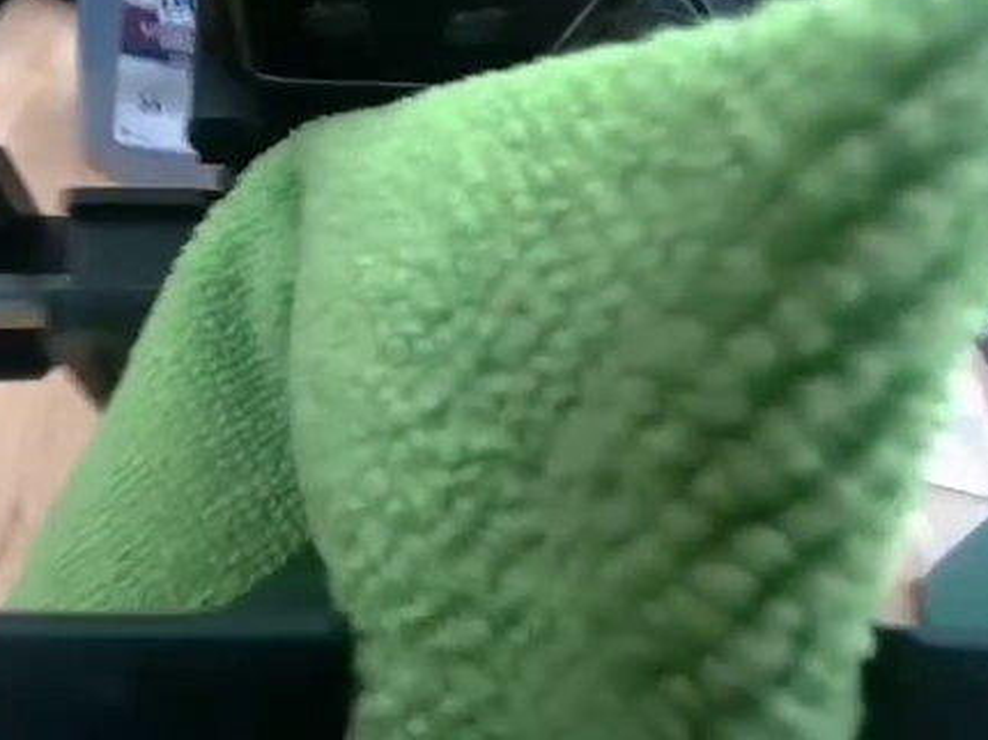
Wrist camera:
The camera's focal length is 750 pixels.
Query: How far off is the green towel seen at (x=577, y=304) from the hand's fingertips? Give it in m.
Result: 0.057 m
